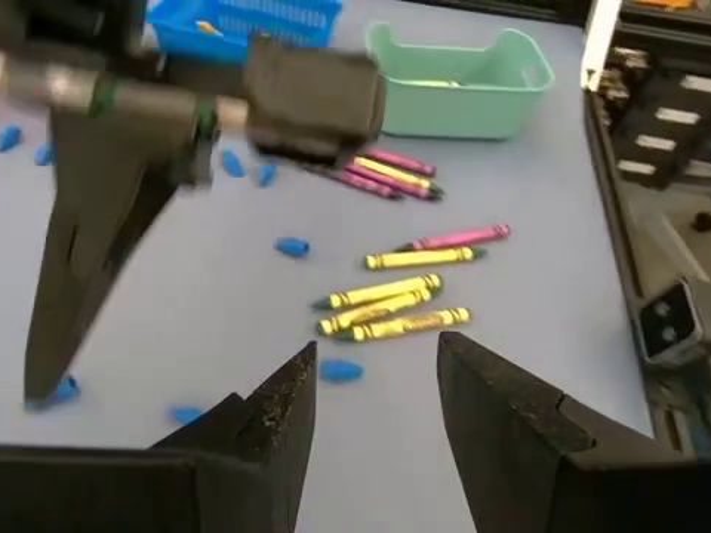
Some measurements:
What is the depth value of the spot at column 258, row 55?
Roughly 100mm
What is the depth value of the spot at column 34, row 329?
Roughly 109mm
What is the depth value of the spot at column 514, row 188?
Roughly 412mm
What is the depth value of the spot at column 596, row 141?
Roughly 465mm
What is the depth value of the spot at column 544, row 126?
Roughly 471mm
